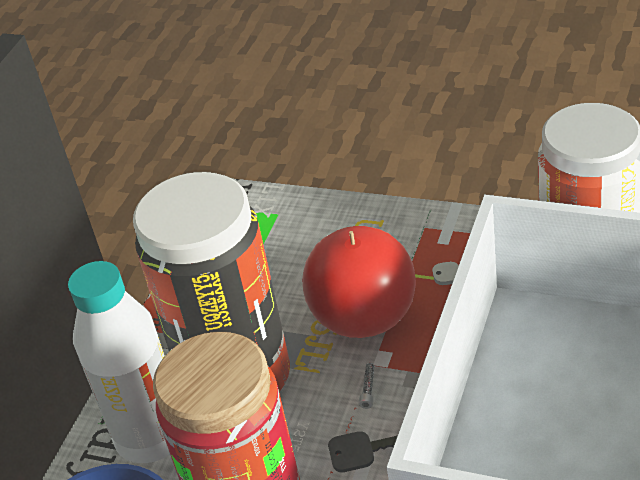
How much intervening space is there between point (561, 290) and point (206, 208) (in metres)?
0.262

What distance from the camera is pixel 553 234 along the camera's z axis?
0.780 metres

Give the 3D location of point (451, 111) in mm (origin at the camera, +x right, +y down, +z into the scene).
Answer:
(265, -259, 2406)

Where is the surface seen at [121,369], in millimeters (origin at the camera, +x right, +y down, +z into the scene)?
(-117, 76, 703)

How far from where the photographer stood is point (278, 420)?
648mm

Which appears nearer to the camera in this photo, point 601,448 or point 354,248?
point 601,448

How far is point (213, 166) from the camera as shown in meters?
2.378

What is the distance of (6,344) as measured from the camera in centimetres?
97.2

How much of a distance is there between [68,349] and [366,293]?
397mm

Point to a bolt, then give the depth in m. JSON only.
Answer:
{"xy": [367, 388], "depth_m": 0.773}

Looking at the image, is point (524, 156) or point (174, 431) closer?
point (174, 431)

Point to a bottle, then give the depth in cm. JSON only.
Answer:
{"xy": [118, 359], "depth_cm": 69.7}

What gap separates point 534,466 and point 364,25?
6.769 feet

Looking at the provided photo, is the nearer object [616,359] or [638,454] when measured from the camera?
[638,454]

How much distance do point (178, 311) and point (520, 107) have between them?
1767mm

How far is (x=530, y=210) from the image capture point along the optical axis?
30.40 inches

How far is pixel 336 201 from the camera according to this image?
926 millimetres

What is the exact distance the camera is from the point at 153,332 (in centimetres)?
71.4

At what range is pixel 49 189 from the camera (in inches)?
39.65
